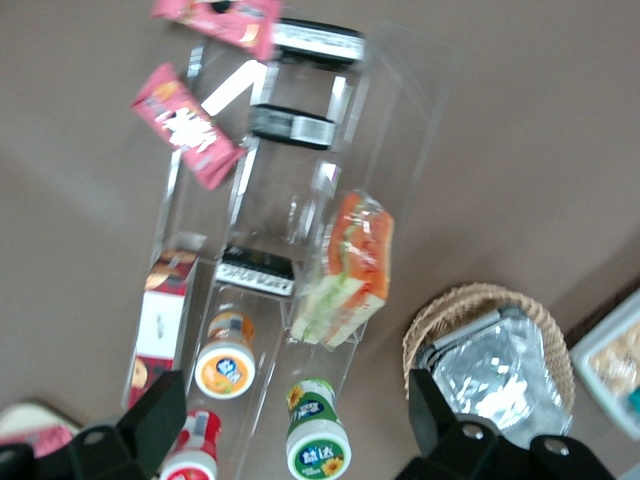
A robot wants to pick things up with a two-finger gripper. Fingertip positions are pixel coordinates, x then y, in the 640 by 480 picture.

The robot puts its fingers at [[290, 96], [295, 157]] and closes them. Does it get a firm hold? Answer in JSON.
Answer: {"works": true}

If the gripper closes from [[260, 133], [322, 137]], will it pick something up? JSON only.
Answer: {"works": false, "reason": "too_narrow"}

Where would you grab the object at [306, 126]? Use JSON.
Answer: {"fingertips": [[287, 155], [297, 99]]}

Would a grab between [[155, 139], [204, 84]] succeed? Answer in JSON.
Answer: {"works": true}

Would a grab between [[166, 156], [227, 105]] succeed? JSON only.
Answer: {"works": false, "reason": "blocked"}

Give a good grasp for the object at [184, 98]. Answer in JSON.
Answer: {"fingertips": [[170, 150], [217, 106]]}

